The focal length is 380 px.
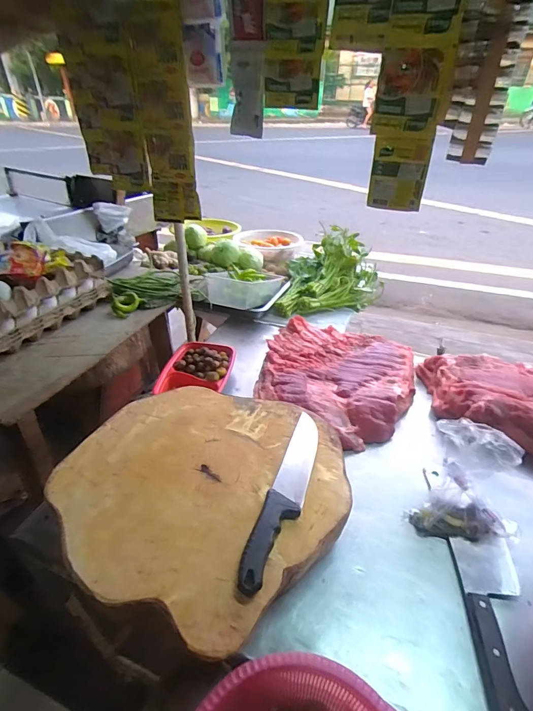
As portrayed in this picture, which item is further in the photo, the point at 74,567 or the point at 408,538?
the point at 408,538

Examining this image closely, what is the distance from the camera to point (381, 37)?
522 millimetres

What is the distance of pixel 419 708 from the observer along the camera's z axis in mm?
437

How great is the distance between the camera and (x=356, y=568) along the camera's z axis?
0.561m

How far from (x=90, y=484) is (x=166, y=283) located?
55.0cm

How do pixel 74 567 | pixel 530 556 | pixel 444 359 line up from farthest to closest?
pixel 444 359 > pixel 530 556 > pixel 74 567

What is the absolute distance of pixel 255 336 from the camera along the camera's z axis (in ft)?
3.452

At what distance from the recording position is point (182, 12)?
568 millimetres

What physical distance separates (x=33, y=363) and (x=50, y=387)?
0.364 ft

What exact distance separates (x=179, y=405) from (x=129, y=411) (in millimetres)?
85

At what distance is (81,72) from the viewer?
69.4cm

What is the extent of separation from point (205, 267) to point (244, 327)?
264 mm

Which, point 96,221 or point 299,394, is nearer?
point 299,394

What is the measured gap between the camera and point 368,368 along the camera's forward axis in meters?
0.860

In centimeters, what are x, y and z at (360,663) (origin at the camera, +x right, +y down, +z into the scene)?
(11.7, 38.3, 47.0)

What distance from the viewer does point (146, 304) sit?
0.869 metres

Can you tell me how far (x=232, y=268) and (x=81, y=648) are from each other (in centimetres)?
123.8

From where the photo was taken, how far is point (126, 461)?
57.0 cm

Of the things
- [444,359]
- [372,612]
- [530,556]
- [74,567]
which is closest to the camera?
[74,567]

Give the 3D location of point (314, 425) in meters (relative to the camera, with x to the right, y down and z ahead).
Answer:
(0.084, 0.122, 0.660)

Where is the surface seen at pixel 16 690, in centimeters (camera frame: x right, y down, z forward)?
(-58.9, 78.8, 89.0)

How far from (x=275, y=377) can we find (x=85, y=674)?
1089 mm
